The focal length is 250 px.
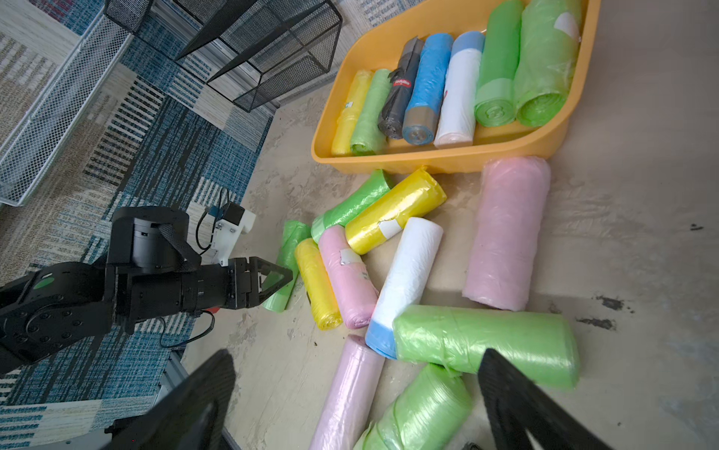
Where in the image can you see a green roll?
(485, 342)

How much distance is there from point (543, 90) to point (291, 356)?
1.471 ft

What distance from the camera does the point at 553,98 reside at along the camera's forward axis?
0.251 metres

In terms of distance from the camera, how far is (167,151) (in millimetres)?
651

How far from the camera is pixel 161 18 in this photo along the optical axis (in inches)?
24.44

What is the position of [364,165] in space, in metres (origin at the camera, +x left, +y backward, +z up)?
(-0.014, -0.363, 0.077)

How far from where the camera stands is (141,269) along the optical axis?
0.915 feet

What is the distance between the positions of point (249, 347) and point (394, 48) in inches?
22.53

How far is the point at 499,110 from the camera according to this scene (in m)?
0.285

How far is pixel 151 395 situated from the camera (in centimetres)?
65.0

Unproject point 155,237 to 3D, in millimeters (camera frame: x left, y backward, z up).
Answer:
(219, -278, -14)

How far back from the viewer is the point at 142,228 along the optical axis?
0.897 feet

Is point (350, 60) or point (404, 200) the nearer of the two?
point (404, 200)

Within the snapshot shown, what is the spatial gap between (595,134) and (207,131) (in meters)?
0.823

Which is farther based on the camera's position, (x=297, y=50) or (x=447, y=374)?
(x=297, y=50)

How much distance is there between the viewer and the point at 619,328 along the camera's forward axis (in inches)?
7.76

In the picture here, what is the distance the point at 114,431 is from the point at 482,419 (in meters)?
0.500

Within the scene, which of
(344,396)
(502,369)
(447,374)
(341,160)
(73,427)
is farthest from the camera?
(73,427)
